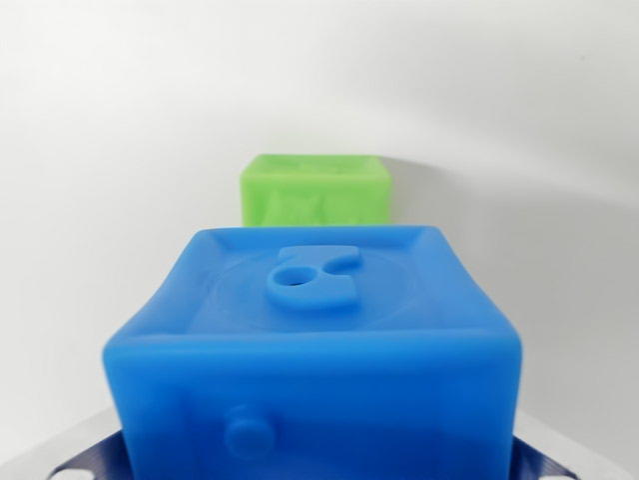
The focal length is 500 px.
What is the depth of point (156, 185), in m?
0.226
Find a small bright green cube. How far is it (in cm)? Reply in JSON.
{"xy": [287, 189], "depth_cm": 17.6}
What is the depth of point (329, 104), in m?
0.216
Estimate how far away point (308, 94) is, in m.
0.215
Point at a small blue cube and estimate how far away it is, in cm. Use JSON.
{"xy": [322, 352], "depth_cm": 7.1}
